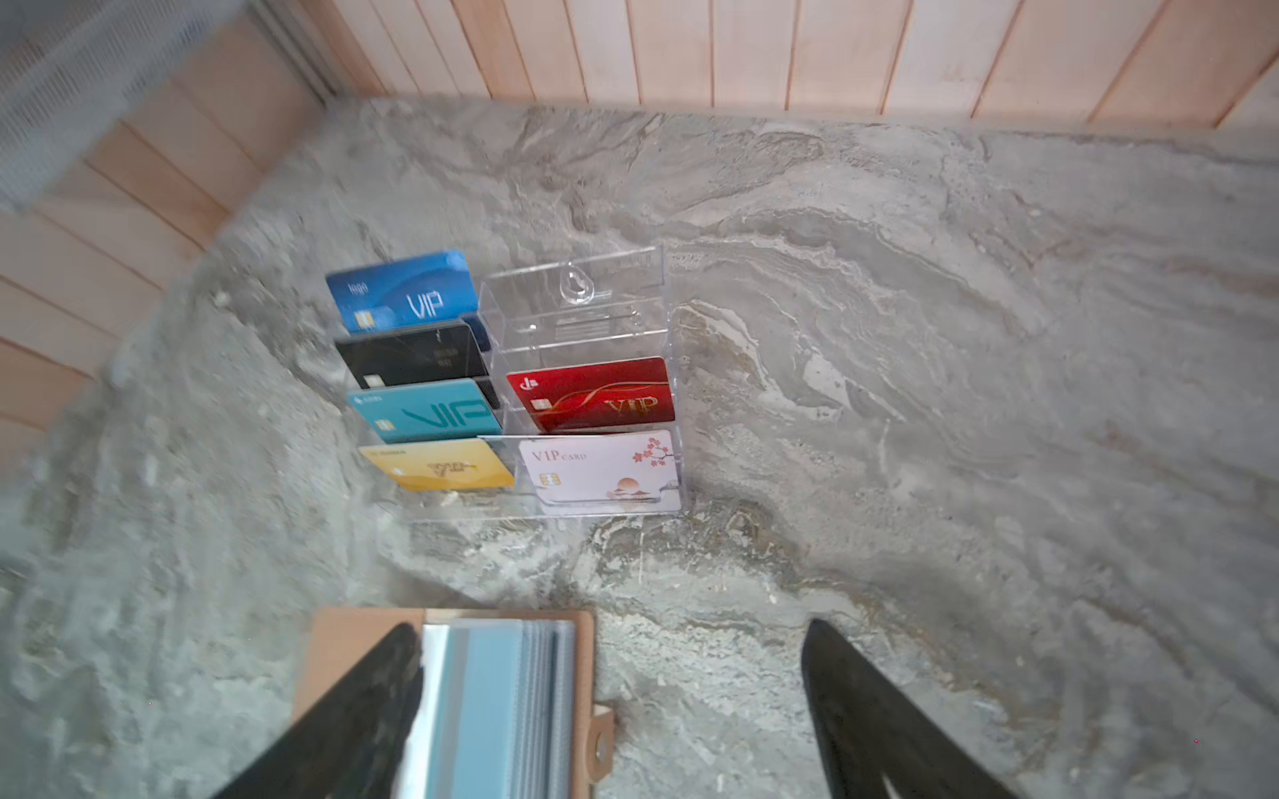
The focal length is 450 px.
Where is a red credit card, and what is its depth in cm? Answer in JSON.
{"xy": [597, 395], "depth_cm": 24.2}
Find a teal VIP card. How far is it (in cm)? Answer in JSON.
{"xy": [428, 411], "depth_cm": 26.7}
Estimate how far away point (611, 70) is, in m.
0.454
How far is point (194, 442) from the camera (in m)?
0.395
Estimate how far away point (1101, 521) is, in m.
0.212
